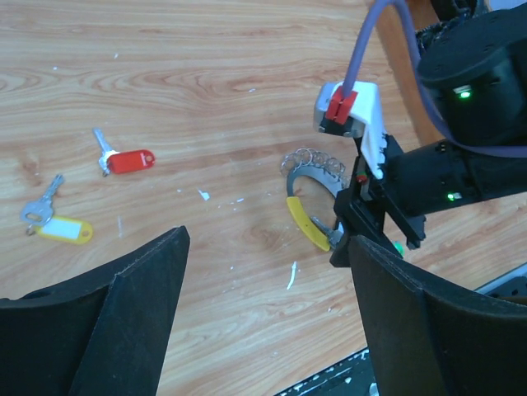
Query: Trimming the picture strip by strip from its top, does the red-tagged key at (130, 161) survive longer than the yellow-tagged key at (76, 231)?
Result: no
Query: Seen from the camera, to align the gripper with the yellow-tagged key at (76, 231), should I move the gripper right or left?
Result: left
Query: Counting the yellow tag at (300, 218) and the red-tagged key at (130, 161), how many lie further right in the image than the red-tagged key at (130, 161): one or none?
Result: one
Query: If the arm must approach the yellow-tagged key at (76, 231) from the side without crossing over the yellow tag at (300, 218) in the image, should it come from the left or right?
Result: left
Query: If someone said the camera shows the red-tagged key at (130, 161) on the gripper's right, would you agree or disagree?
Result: disagree
